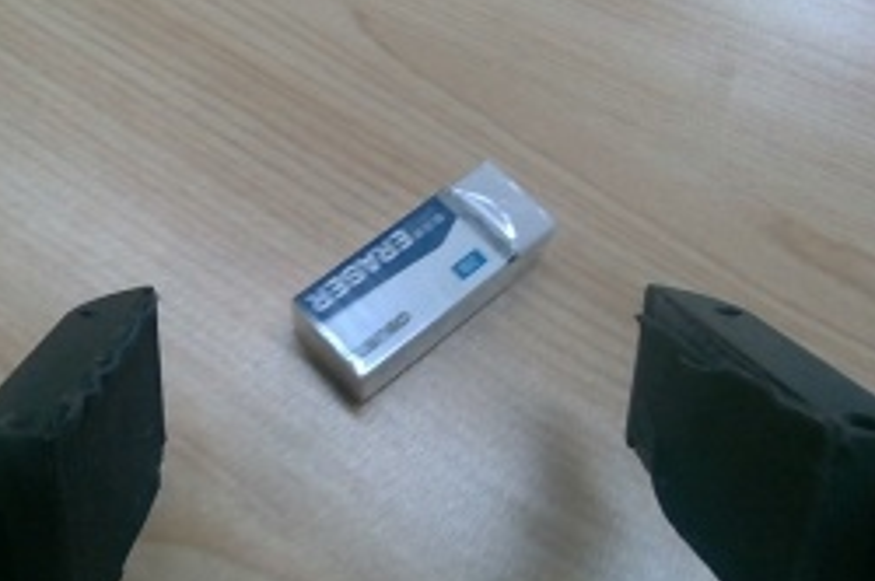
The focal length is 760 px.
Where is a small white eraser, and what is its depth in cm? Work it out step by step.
Location: (400, 292)
Endpoints: (319, 358), (523, 193)
Size in pixels = sqrt((523 - 319)**2 + (358 - 193)**2) = 262 px
Actual size ~ 4.5 cm
Depth = focal length * actual size / size in pixels = 760 * 4.5 / 262 = 13.1 cm
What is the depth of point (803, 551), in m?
0.07
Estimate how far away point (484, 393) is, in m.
0.12
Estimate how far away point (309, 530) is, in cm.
11.6
